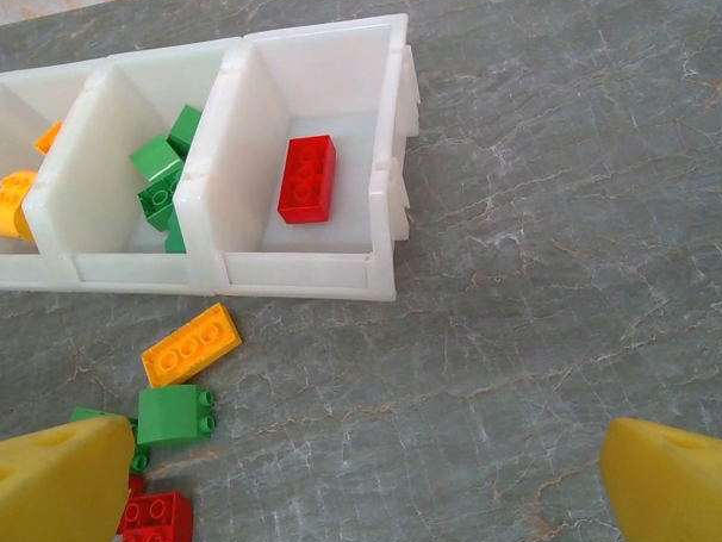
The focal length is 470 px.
What's the as-the-crow-flies distance from the green brick @ (175, 415) to the flat red brick @ (157, 525)? Answer in a sentence.
Answer: My estimate is 58mm.
What's the as-the-crow-flies distance from the containers @ (291, 273) to the orange-yellow brick @ (192, 344)? Answer in a sentence.
Answer: My estimate is 90mm.
What's the as-the-crow-flies distance from pixel (394, 422) to pixel (95, 106)? Answer in a sentence.
Answer: My estimate is 313mm.
What's the as-the-crow-flies distance from pixel (187, 353) to pixel (43, 440)? Answer in a sentence.
Answer: My estimate is 238mm.
